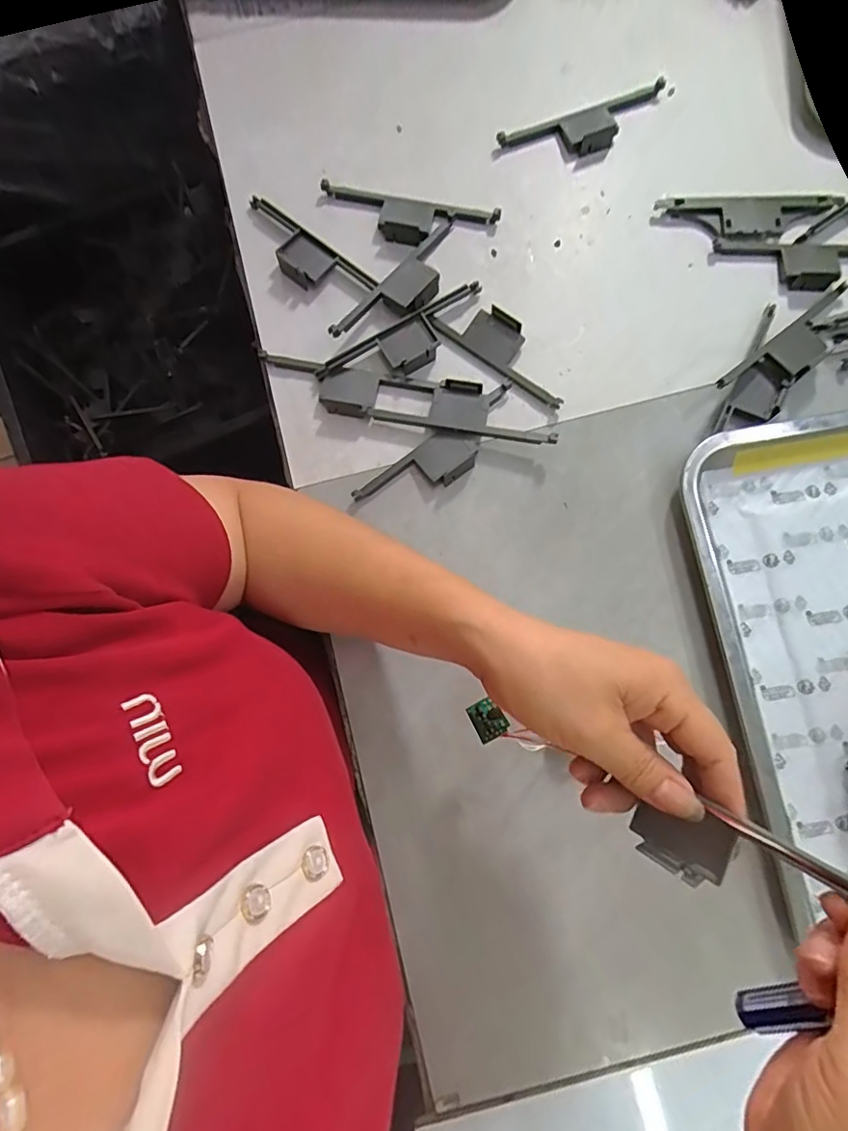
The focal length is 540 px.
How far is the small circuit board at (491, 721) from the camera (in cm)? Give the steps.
Edge pixels: (479, 700), (499, 738)
Actual span ≈ 2.5 cm
Span in pixels = √((499 - 479)² + (738 - 700)²) = 43 px
Depth = focal length × actual span / span in pixels = 540 × 2.5 / 43 = 31.4 cm
